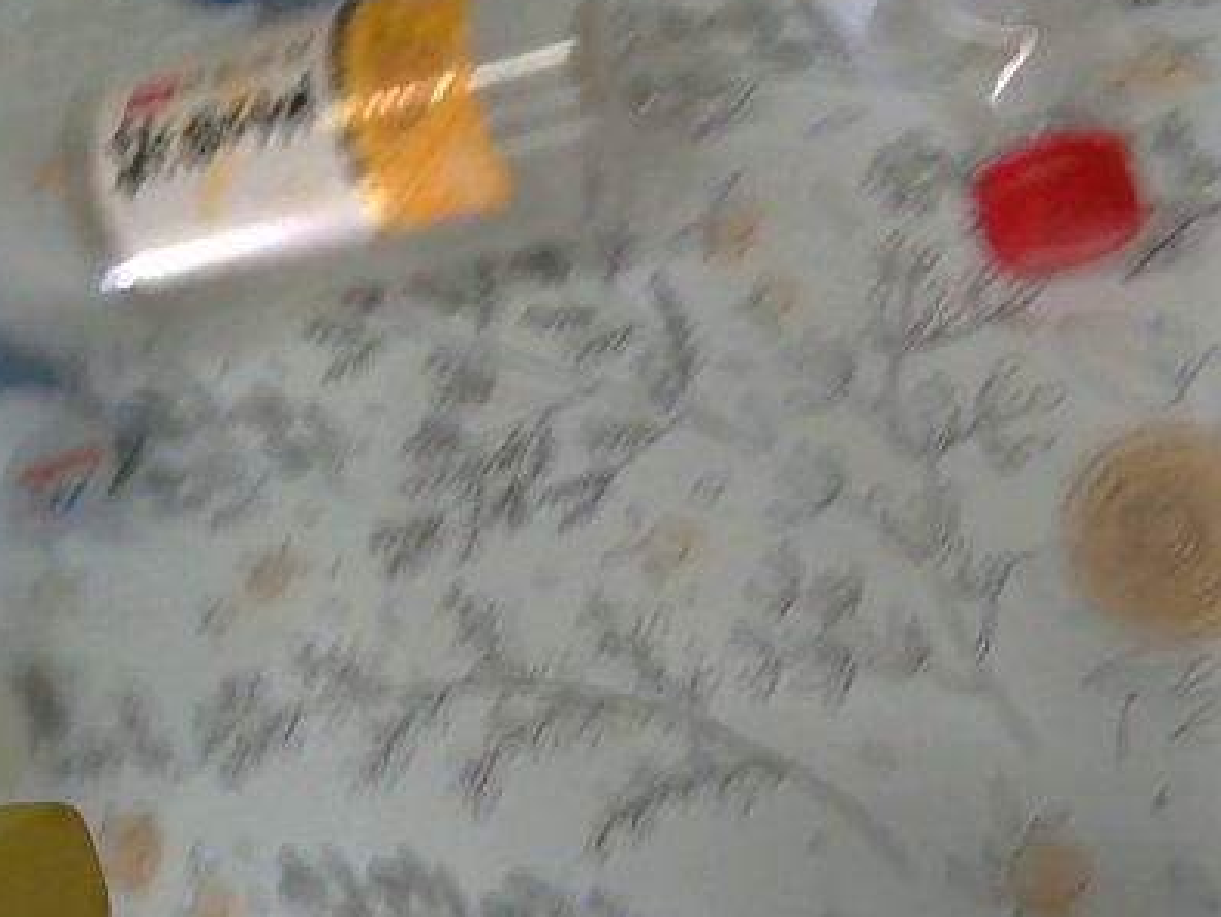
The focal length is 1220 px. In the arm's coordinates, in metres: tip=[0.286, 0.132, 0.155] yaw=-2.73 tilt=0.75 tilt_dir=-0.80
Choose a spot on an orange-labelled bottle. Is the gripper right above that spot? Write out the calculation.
Orange-labelled bottle: pixel (305, 119)
Spot straight below the gripper: (935, 771)
Error right in the image ≈ -0.101 m
Error up in the image ≈ 0.121 m
Image right, in the arm's axes = (cos(yaw), sin(yaw)) = (cos(-2.73), sin(-2.73)) = (-0.916, -0.400)
Image up, in the arm's axes = (-sin(yaw), cos(yaw)) = (0.400, -0.916)
Move = error right × image right + error up × image up = -0.101 × (-0.916, -0.400) + 0.121 × (0.400, -0.916) = (0.141, -0.070) m
New position = tip + move = (0.286, 0.132) + (0.141, -0.070) = (0.427, 0.062) m
Length of the move = √(0.141² + (-0.070)²) = 0.157 m
Lined up (within 0.02 m)? 0.157 ≥ 0.02, so no
